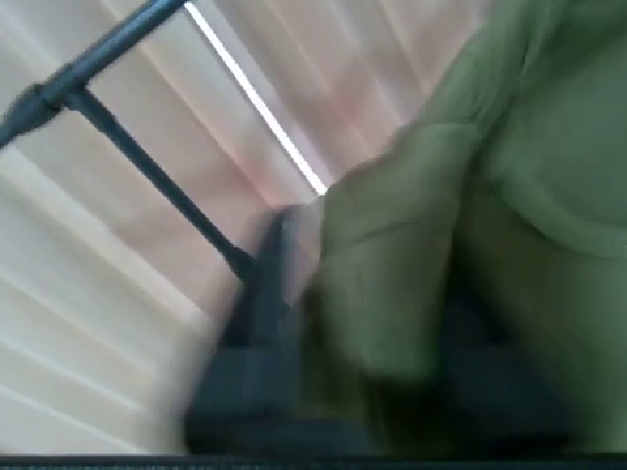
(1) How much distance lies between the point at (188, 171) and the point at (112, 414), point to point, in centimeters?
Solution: ~79.5 centimeters
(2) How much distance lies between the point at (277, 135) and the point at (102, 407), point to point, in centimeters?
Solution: ~91.6 centimeters
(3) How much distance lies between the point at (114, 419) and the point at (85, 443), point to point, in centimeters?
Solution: ~16.2 centimeters
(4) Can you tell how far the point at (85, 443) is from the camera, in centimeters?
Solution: ~125.8 centimeters
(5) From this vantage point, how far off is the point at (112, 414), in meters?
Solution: ~1.178 meters
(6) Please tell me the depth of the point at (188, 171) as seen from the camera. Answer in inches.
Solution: ~31.0 inches
